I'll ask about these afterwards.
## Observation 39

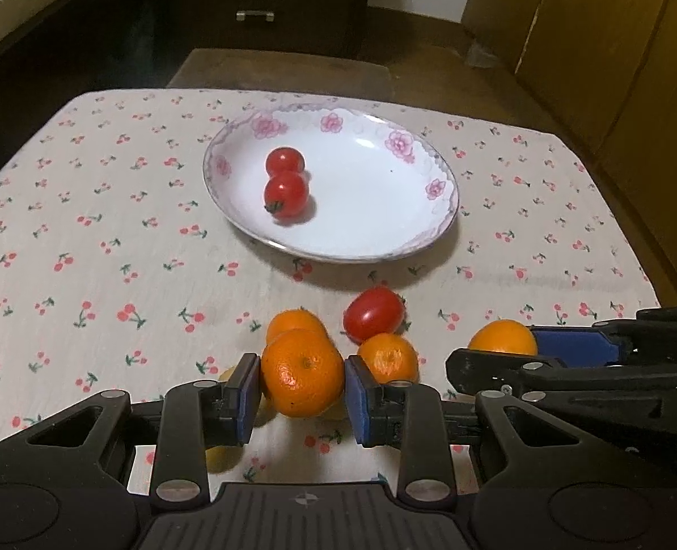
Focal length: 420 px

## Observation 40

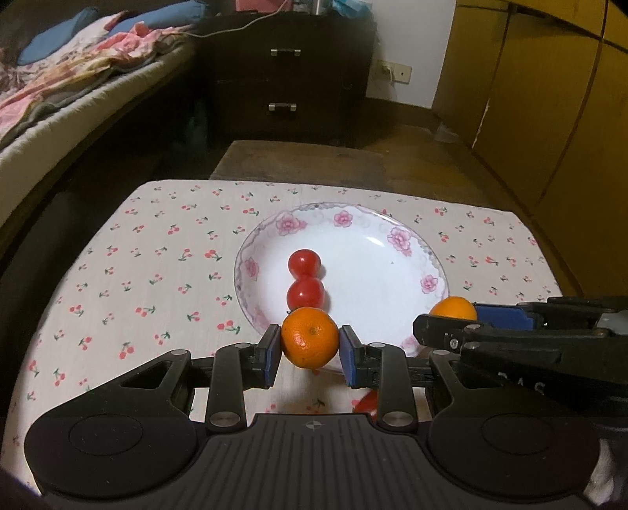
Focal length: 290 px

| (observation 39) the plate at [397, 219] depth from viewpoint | 32 centimetres. |
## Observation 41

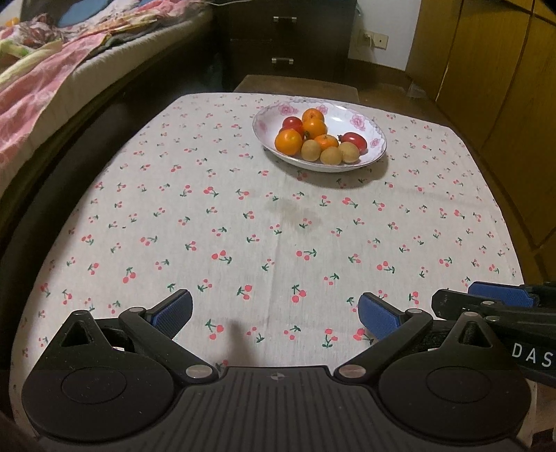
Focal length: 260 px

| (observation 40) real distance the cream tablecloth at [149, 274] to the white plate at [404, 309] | 25 centimetres. |
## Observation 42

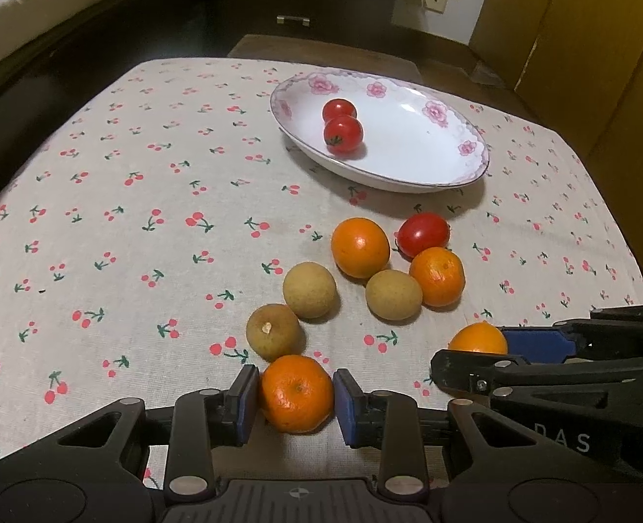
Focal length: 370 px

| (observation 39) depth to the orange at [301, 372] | 15 centimetres. |
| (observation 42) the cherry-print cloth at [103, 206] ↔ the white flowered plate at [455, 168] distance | 28 centimetres. |
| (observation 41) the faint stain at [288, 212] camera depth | 28 centimetres. |
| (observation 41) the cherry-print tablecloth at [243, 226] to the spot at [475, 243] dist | 29 centimetres. |
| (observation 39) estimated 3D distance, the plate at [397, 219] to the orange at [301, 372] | 19 centimetres. |
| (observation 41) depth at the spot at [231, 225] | 27 centimetres. |
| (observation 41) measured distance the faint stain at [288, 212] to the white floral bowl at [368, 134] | 19 centimetres. |
